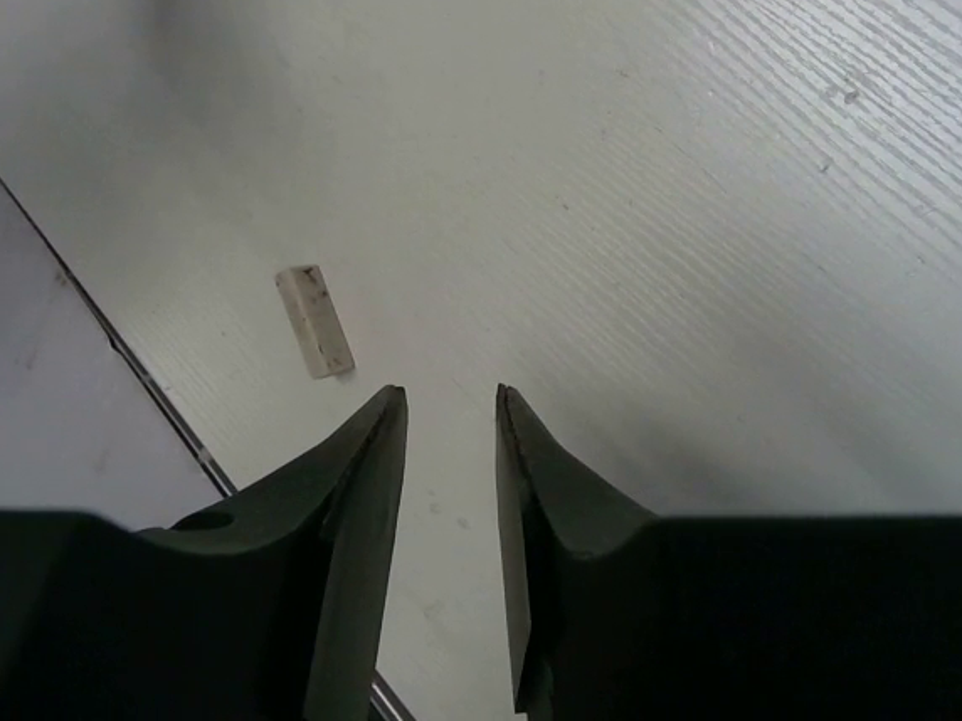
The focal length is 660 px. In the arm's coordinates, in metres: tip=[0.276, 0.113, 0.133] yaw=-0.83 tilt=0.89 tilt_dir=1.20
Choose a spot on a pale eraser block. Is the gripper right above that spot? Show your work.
Pale eraser block: pixel (303, 291)
Where the gripper would land: (613, 338)
Error right in the picture ~ -0.147 m
Error up in the picture ~ 0.014 m
Picture right, in the arm's axes = (cos(yaw), sin(yaw)) = (cos(-0.83), sin(-0.83)) = (0.675, -0.738)
Picture up, in the arm's axes = (-sin(yaw), cos(yaw)) = (0.738, 0.675)
Move = error right * picture right + error up * picture up = -0.147 * (0.675, -0.738) + 0.014 * (0.738, 0.675) = (-0.089, 0.118) m
New position = tip + move = (0.276, 0.113) + (-0.089, 0.118) = (0.187, 0.231) m
Length of the move = sqrt((-0.089)**2 + 0.118**2) = 0.148 m
Lined up (within 0.02 m)? 0.148 >= 0.02, so no
